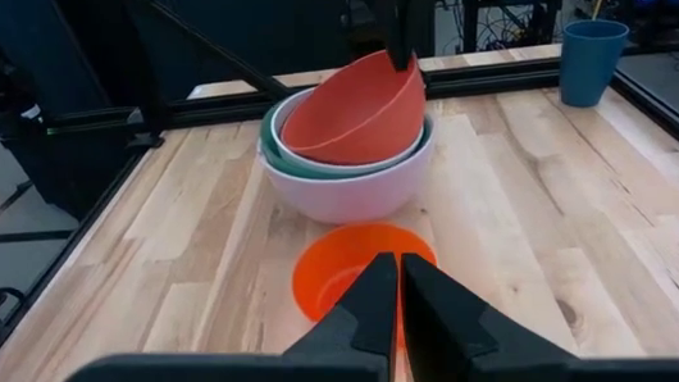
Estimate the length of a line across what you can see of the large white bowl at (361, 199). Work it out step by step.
True size ≈ 14.3 cm
Edge pixels: (278, 191), (425, 171)
Apparent size = √((425 - 278)² + (191 - 171)²) = 148 px
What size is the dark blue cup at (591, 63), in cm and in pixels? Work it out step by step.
True size ≈ 11.9 cm
Edge pixels: (586, 106), (597, 20)
Apparent size = √((597 - 586)² + (106 - 20)²) = 87 px
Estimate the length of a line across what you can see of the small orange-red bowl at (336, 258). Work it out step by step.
True size ≈ 11.6 cm
Edge pixels: (294, 291), (412, 233)
Apparent size = √((412 - 294)² + (291 - 233)²) = 131 px
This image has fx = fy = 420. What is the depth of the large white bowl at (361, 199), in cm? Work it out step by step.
Depth = focal length × true size / apparent size = 420 × 14.3 / 148 = 40.6 cm
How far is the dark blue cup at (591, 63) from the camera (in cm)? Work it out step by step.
Depth = focal length × true size / apparent size = 420 × 11.9 / 87 = 57.4 cm
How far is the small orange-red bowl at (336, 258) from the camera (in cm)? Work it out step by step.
Depth = focal length × true size / apparent size = 420 × 11.6 / 131 = 37.2 cm
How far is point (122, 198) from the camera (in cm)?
54.8
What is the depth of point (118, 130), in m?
0.690
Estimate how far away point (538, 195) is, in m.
0.453
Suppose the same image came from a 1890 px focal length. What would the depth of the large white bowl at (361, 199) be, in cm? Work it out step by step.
Depth = focal length × true size / apparent size = 1890 × 14.3 / 148 = 182.6 cm
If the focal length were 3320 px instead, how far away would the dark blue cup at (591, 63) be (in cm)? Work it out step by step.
Depth = focal length × true size / apparent size = 3320 × 11.9 / 87 = 454.1 cm
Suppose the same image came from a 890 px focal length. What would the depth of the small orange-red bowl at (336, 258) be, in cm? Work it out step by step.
Depth = focal length × true size / apparent size = 890 × 11.6 / 131 = 78.8 cm
